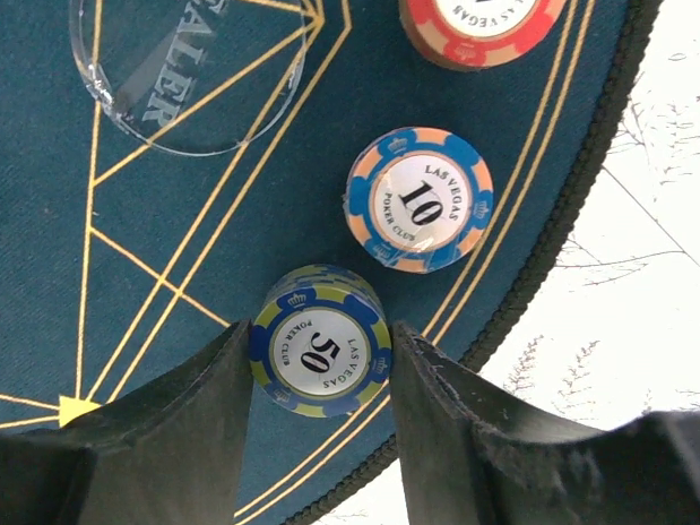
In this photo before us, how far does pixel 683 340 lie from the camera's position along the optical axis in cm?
17.5

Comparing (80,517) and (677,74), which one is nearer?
(80,517)

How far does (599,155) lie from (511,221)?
0.104 feet

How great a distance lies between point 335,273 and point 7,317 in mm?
115

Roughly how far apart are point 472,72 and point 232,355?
0.103 metres

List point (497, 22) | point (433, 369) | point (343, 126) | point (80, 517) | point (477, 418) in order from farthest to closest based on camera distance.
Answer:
point (343, 126) → point (497, 22) → point (433, 369) → point (477, 418) → point (80, 517)

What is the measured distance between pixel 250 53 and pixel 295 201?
4.4cm

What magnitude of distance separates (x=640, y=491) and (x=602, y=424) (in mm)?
174

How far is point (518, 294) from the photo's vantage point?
0.164 meters

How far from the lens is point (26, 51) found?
0.136 metres

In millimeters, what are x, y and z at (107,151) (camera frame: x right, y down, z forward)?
(-74, -34, 145)

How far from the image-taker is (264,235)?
0.155m

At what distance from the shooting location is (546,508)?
1.82 inches

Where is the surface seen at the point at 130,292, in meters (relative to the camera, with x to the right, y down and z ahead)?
(-0.073, 0.010, 0.159)

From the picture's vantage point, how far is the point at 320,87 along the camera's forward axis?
0.142m

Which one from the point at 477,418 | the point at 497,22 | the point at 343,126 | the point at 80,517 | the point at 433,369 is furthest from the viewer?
the point at 343,126

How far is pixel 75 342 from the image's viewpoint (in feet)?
0.535

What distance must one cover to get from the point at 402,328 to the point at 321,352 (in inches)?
0.90

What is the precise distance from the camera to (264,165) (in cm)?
14.8

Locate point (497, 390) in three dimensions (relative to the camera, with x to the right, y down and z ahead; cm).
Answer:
(2.7, 2.4, 9.2)

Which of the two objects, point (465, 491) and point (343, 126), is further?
point (343, 126)

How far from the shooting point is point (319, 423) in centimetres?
17.6
